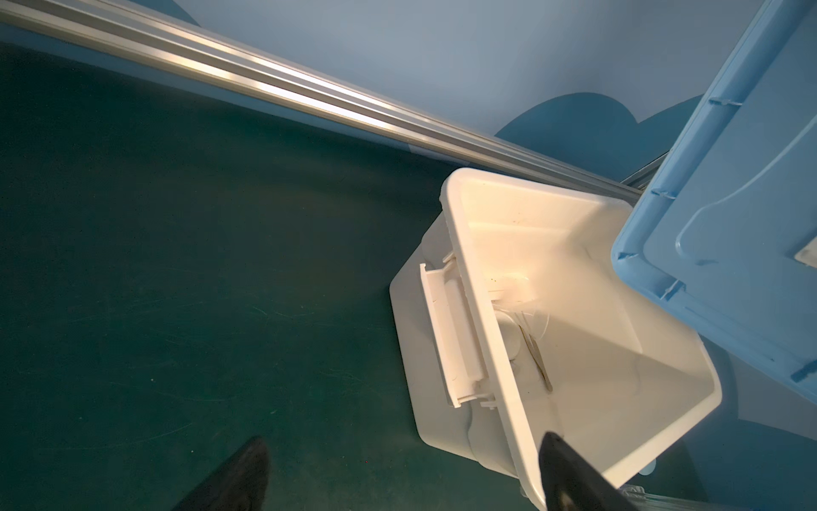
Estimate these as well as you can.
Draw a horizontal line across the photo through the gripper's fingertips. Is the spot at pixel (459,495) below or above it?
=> Below
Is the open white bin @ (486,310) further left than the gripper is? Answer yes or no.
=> No
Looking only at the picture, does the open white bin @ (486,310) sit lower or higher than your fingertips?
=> Higher
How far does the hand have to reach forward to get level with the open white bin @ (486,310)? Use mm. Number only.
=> 98
